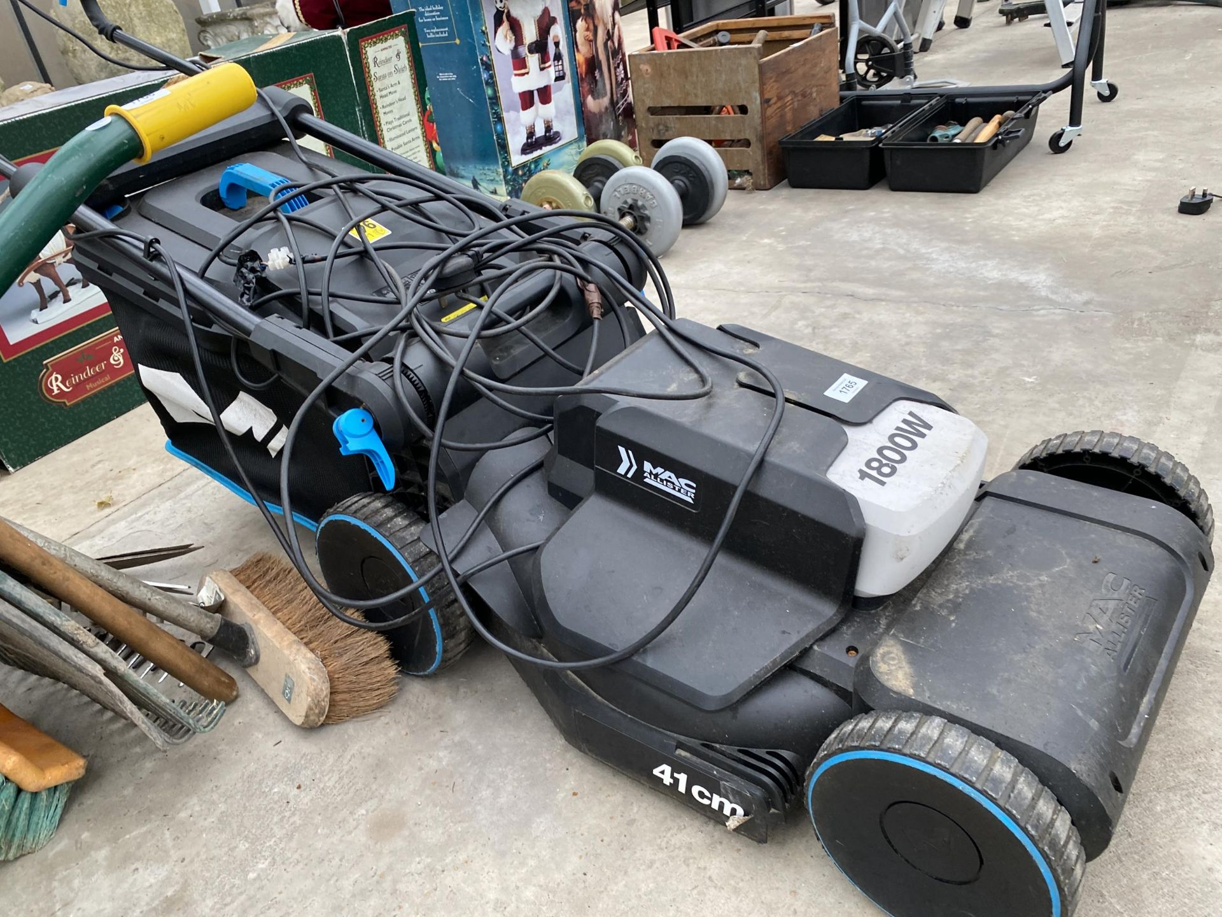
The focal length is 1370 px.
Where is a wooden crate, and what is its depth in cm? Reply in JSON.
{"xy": [743, 86], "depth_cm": 270.8}
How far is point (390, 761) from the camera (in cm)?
158.9
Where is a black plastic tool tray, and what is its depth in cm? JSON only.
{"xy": [958, 156], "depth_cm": 260.5}
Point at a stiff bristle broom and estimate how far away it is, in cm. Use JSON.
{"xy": [317, 635], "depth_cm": 164.9}
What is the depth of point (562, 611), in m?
1.452
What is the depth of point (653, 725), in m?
1.458
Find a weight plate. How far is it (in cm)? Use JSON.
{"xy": [706, 165], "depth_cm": 254.0}
